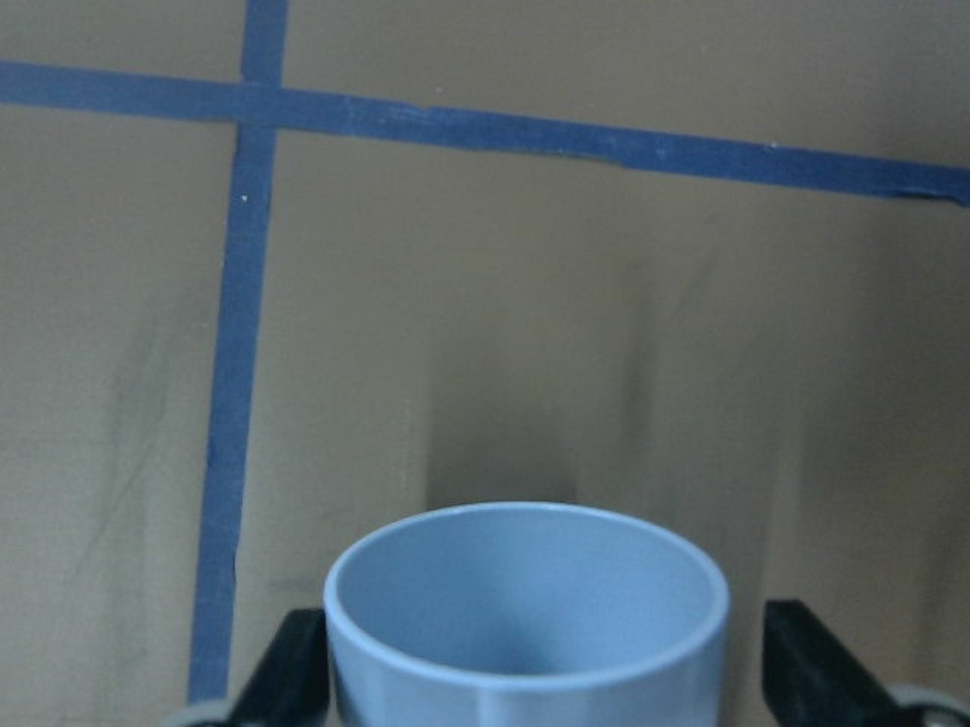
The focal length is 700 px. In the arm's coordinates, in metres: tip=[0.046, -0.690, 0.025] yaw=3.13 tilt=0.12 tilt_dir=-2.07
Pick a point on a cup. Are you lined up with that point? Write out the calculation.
Cup: pixel (496, 614)
Spot straight below the gripper: (540, 619)
Offset right in the image ~ -0.010 m
Offset up in the image ~ -0.003 m
Image right, in the arm's axes = (cos(yaw), sin(yaw)) = (cos(3.13), sin(3.13)) = (-1.000, 0.012)
Image up, in the arm's axes = (-sin(yaw), cos(yaw)) = (-0.012, -1.000)
Move = offset right * image right + offset up * image up = -0.010 * (-1.000, 0.012) + (-0.003) * (-0.012, -1.000) = (0.010, 0.003) m
Goal = tip + move = (0.046, -0.690) + (0.010, 0.003) = (0.056, -0.687) m
Distance to move = sqrt(0.010**2 + 0.003**2) = 0.010 m
Lined up (within 0.02 m)? 0.010 < 0.02, so yes
